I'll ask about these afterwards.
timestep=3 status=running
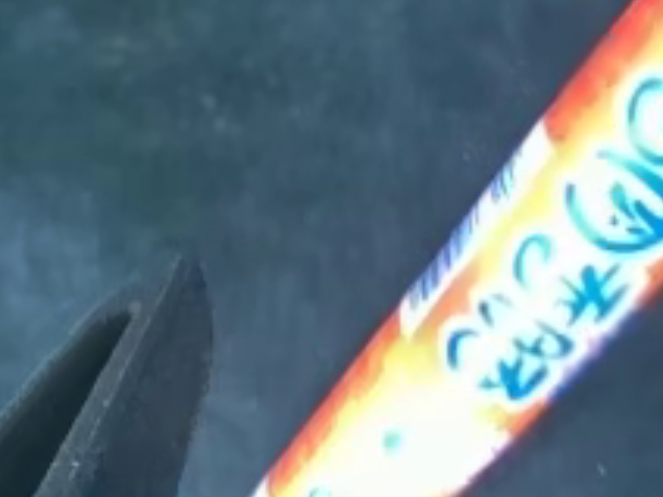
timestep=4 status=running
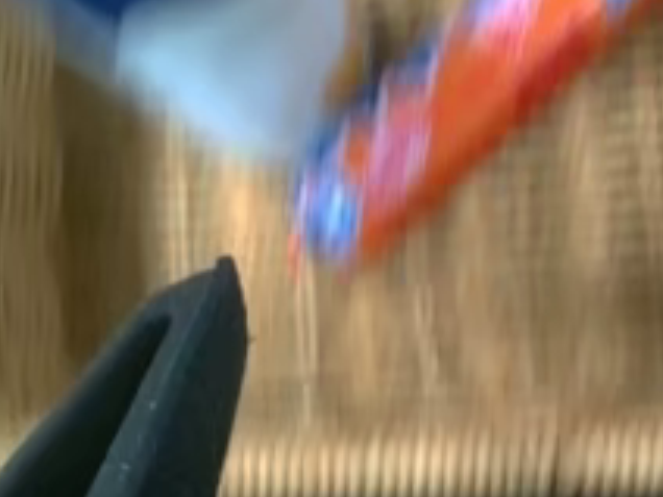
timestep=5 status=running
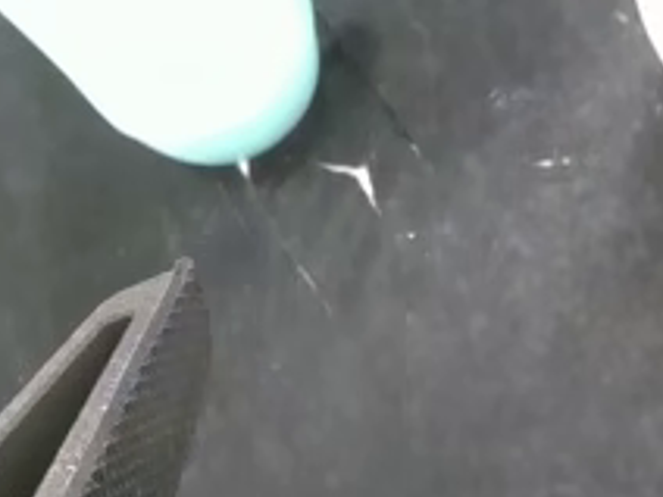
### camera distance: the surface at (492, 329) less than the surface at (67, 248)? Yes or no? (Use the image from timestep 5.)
Yes

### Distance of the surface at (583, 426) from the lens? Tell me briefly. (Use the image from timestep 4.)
I'd say 23.0 centimeters.

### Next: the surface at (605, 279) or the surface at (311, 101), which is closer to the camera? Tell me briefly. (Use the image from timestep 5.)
That's the surface at (605, 279).

